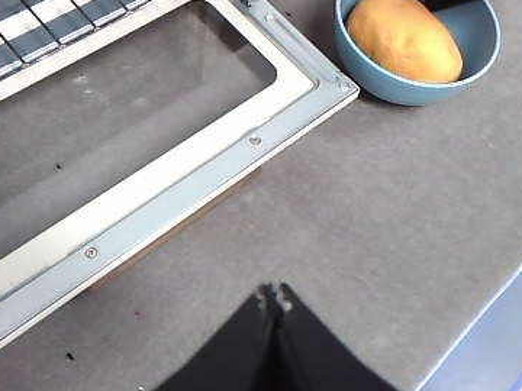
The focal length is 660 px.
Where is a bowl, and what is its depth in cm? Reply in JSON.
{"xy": [483, 58], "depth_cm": 46.6}
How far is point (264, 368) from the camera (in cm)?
10.3
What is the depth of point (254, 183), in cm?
45.0
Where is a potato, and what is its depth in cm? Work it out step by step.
Location: (406, 38)
Edge pixels: (359, 2), (457, 79)
Apparent size = √((457 - 359)² + (79 - 2)²) = 125 px
Actual size ≈ 8.9 cm
Distance = focal length · actual size / apparent size = 660 · 8.9 / 125 = 47.0 cm
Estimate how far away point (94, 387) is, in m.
0.37
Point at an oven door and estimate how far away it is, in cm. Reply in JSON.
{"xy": [90, 162], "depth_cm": 43.7}
